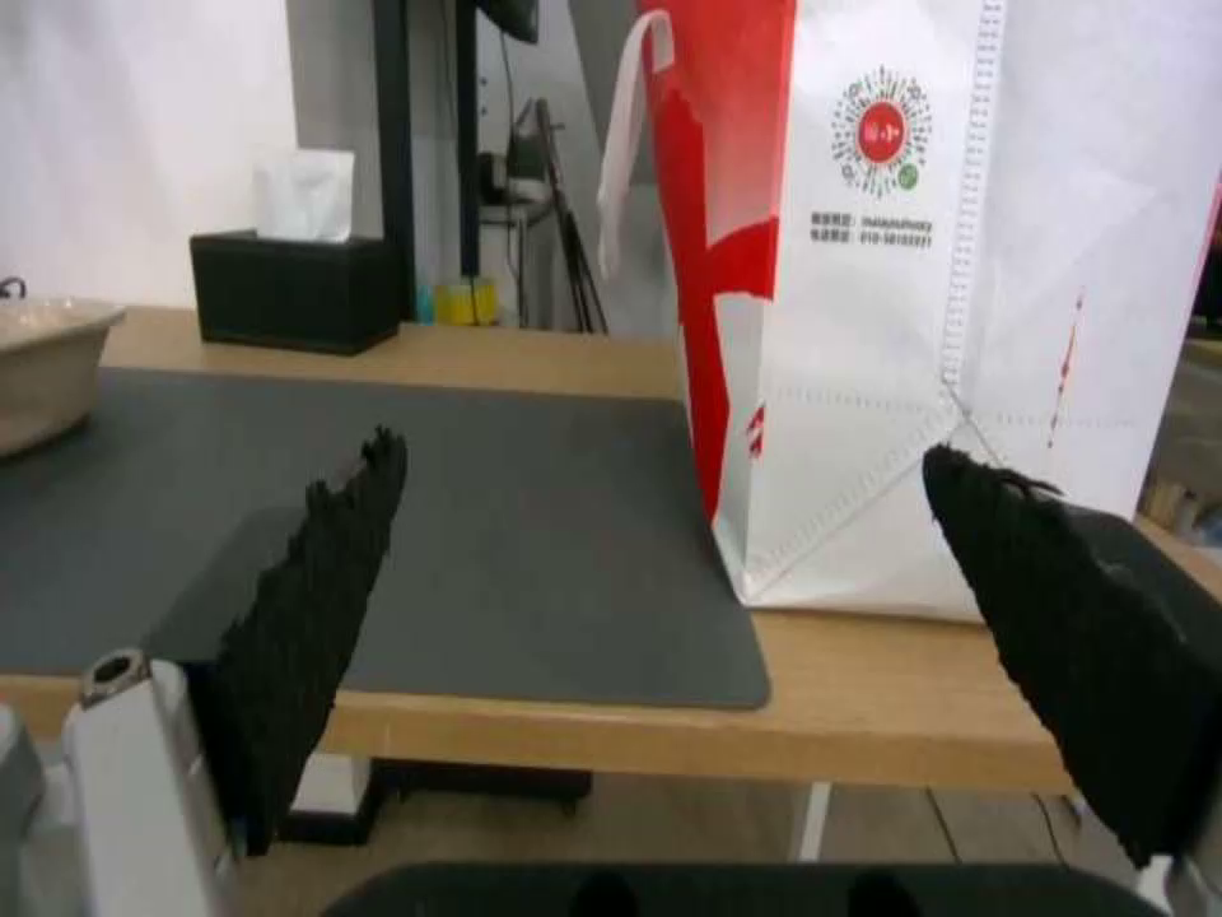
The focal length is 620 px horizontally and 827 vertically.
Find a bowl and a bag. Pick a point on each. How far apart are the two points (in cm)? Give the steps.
Bowl: at (32, 363), depth ≈ 45.1 cm
Bag: at (840, 382), depth ≈ 32.4 cm
Offset across the image ≈ 54.8 cm
Depth offset = 45.1 − 32.4 = 12.7 cm
Total distance = √(offset across the image² + depth offset²) = √(54.8² + 12.7²) = 56.3 cm
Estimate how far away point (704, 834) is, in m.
1.218
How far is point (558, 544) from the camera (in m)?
0.413
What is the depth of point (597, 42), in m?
1.895
